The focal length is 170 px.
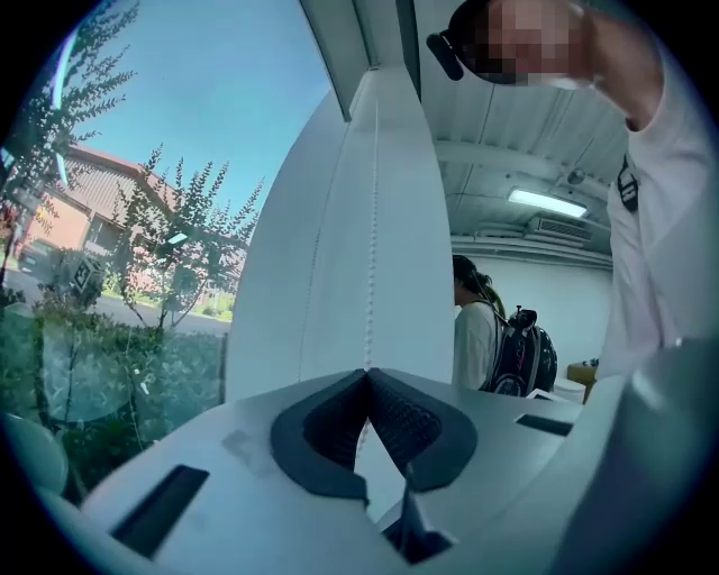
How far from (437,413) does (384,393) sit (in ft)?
0.111

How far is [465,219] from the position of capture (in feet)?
7.397

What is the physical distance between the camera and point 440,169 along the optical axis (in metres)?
1.578

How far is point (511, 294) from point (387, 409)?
318.0 centimetres

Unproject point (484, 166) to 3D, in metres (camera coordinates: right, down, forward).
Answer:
(1.346, -1.336, 1.381)

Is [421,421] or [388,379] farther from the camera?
[388,379]

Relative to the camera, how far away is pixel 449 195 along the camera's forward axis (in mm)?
1921

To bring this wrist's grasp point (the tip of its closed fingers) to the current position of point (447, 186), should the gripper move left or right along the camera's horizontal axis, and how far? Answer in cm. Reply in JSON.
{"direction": "right", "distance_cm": 105.9}

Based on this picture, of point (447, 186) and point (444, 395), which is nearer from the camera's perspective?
point (444, 395)

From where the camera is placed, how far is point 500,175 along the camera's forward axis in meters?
1.410

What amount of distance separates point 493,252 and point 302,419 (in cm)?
326.9

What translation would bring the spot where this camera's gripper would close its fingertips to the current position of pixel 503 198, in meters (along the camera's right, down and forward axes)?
(1.846, -1.233, 1.570)

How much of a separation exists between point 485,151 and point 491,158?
0.096m

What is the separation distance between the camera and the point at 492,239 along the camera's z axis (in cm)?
208.3

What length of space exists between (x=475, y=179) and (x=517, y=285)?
6.043 ft

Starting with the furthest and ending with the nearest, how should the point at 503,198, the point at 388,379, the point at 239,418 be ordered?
the point at 503,198 → the point at 388,379 → the point at 239,418

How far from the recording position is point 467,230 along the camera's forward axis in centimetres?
248.6

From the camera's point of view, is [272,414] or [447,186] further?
[447,186]

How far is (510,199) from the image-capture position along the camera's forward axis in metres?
1.354

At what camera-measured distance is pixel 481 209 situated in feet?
6.488

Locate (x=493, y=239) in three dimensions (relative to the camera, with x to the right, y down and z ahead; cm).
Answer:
(193.4, -71.3, 207.9)

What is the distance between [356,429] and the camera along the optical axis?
3.38 inches

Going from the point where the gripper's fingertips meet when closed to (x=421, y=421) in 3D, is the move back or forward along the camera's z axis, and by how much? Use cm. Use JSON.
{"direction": "back", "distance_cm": 5.2}

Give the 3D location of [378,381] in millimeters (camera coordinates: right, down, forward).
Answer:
(9, 52, 88)

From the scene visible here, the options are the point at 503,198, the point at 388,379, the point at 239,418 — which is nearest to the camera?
the point at 239,418

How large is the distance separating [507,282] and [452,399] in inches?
126.13

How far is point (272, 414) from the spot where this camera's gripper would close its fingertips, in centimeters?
7.2
